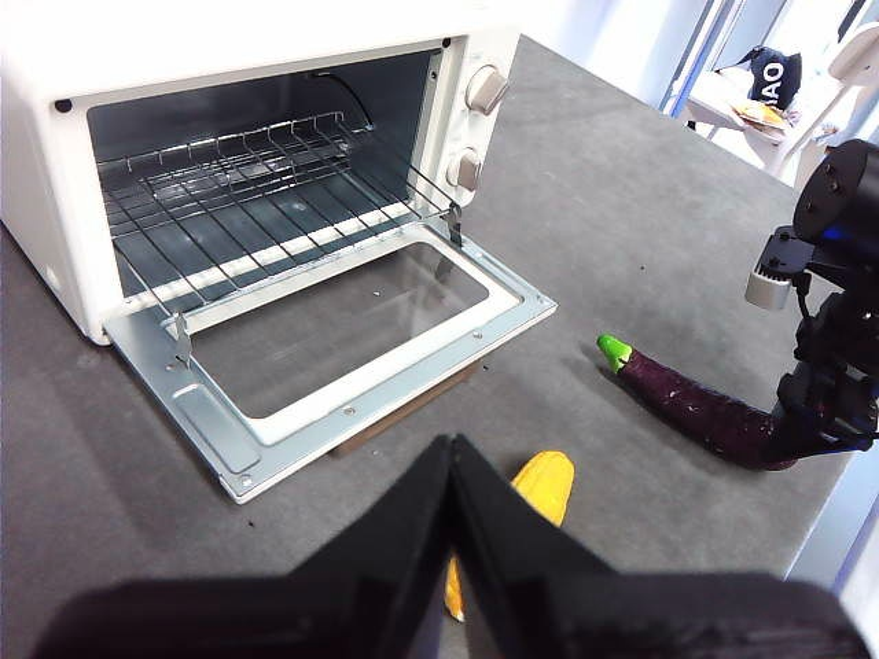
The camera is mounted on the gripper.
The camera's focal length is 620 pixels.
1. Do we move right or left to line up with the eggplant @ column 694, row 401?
right
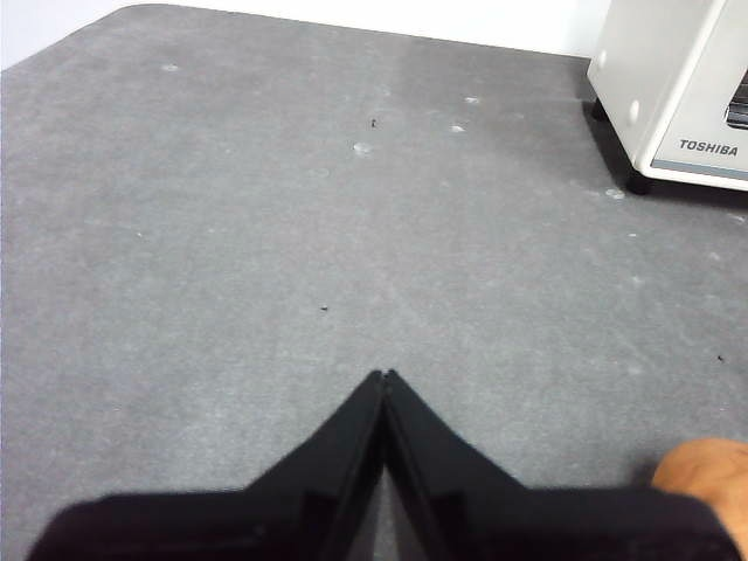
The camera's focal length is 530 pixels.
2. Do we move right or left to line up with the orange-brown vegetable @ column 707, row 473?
right
